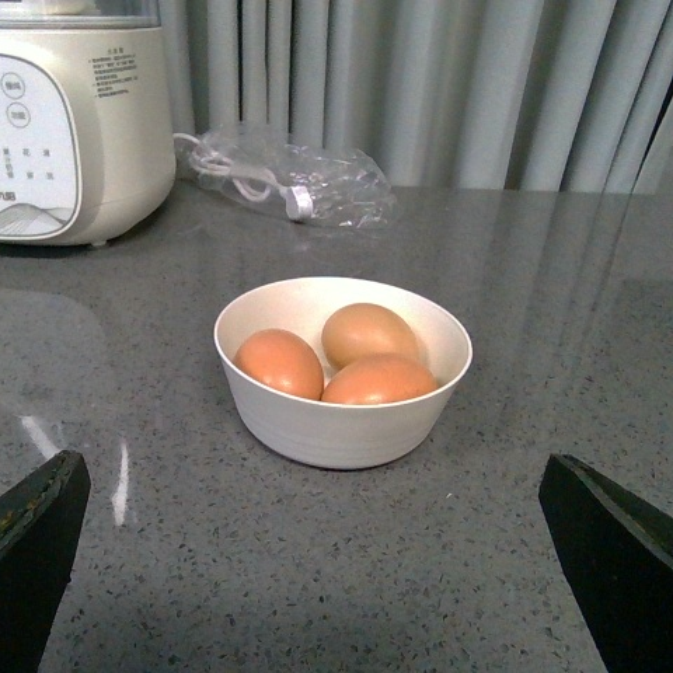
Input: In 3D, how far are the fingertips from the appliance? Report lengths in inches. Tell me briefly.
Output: My estimate: 15.0 inches.
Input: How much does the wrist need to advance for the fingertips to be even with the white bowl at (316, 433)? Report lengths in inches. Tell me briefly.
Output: Still 4.1 inches.
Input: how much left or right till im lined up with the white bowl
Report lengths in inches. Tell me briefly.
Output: From here, 0.6 inches right.
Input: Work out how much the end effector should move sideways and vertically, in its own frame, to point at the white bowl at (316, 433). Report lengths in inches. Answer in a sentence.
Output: Go 0.6 inches right and 3.0 inches down.
